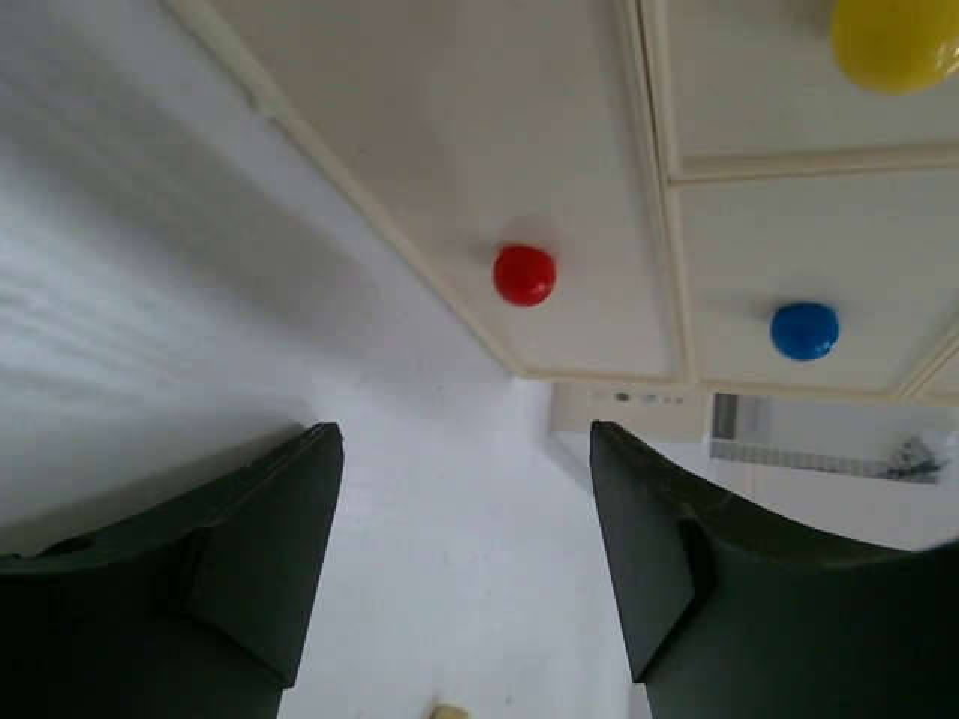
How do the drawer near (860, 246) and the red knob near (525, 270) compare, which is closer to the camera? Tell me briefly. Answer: The drawer is closer.
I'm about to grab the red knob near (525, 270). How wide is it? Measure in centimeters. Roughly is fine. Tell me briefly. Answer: About 2 cm across.
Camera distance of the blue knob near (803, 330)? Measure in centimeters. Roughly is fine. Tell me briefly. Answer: Its depth is about 17 cm.
